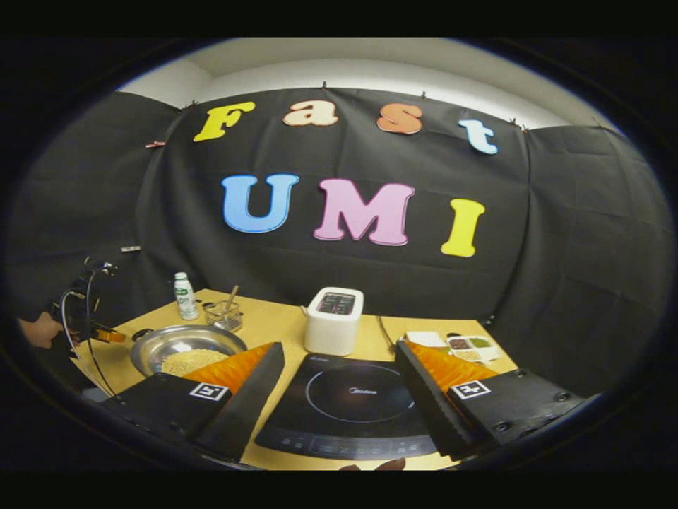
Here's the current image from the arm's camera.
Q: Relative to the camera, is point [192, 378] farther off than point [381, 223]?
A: Nope
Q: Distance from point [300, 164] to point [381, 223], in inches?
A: 15.7
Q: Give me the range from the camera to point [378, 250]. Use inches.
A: 30.8
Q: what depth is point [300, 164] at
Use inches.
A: 29.2
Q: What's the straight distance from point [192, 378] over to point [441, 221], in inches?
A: 33.1
